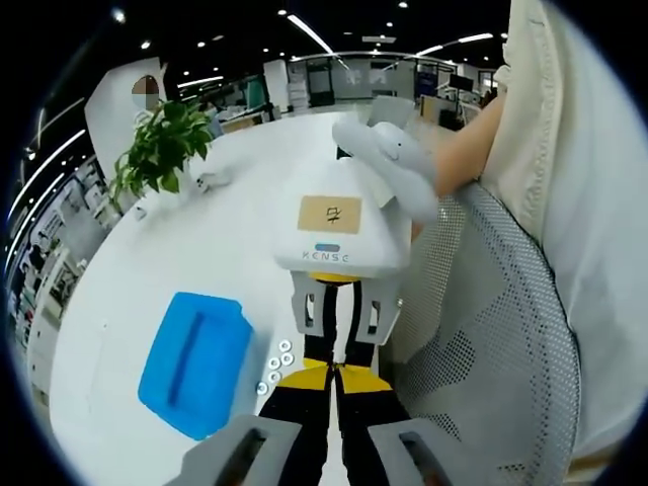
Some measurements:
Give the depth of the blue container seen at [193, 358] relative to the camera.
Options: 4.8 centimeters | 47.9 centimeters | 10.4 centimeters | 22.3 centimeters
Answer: 22.3 centimeters
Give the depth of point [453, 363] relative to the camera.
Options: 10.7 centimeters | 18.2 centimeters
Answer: 18.2 centimeters
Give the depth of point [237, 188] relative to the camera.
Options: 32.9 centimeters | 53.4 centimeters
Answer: 53.4 centimeters
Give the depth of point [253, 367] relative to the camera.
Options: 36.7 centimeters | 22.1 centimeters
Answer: 22.1 centimeters
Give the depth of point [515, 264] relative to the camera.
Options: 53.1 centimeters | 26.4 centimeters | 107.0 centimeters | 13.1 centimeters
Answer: 13.1 centimeters
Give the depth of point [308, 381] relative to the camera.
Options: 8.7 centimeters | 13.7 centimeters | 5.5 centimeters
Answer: 8.7 centimeters
